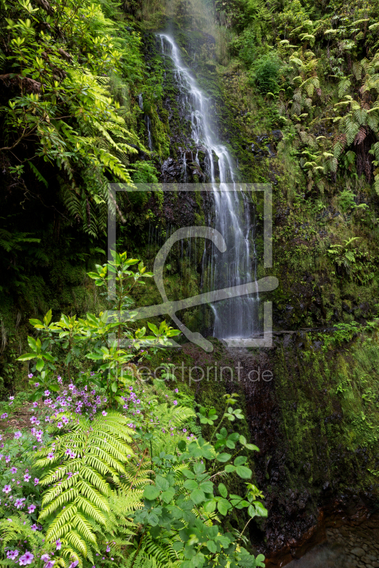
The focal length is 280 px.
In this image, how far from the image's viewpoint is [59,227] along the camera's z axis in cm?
378

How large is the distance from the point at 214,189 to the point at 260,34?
7.52 m

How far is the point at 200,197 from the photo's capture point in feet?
19.7

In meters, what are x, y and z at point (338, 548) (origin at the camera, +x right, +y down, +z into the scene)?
(2.24, 3.97, 4.12)

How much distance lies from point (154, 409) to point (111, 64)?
403cm

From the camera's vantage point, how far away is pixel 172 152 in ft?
19.5

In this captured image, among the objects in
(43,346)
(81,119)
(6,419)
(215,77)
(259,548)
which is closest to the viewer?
(43,346)

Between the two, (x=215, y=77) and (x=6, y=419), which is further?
(x=215, y=77)

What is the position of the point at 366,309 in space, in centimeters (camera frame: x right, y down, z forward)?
(464, 66, 721)

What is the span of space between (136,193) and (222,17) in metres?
10.3

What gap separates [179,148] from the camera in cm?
609

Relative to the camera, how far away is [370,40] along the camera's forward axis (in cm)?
836

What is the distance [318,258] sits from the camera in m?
7.24

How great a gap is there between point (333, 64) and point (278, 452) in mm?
11072

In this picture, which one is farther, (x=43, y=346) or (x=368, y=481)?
(x=368, y=481)

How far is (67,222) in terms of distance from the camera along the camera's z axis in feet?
12.7

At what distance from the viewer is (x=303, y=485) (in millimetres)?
4758

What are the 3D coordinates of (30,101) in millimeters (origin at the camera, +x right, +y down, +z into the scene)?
(-1474, -1688, 2545)

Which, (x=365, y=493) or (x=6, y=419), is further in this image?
(x=365, y=493)

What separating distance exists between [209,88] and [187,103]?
71.0 inches

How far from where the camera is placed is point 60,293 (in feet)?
12.9

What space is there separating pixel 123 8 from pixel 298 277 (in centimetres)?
914

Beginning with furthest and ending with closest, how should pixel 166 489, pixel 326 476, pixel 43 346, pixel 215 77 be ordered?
pixel 215 77, pixel 326 476, pixel 43 346, pixel 166 489
